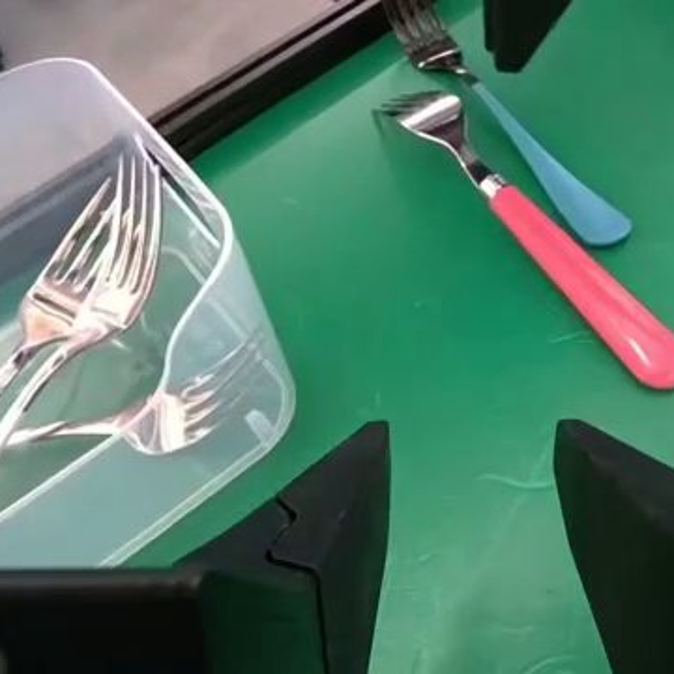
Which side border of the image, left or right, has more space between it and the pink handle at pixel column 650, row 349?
left
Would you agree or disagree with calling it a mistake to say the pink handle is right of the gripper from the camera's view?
disagree
